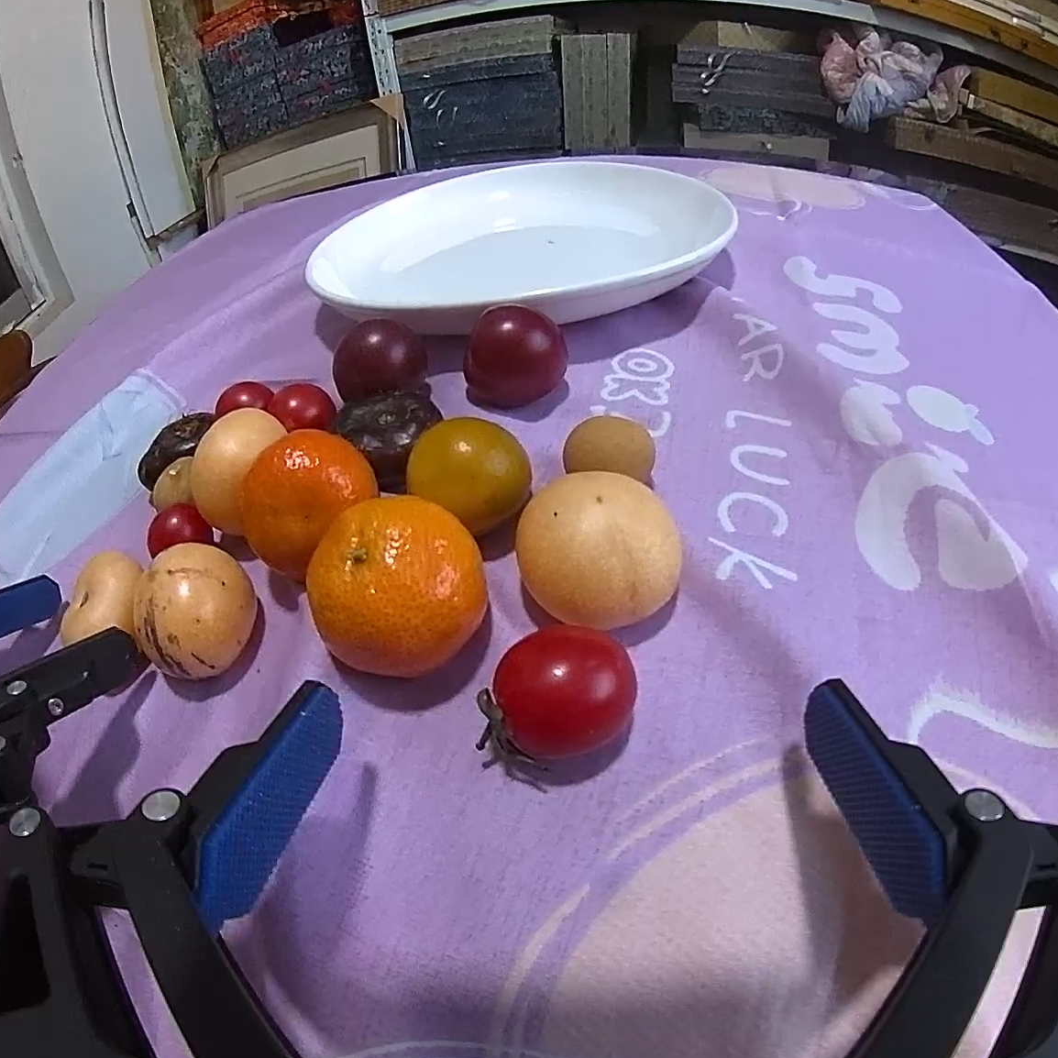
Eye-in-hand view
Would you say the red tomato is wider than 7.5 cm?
No
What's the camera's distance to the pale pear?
13.8 cm
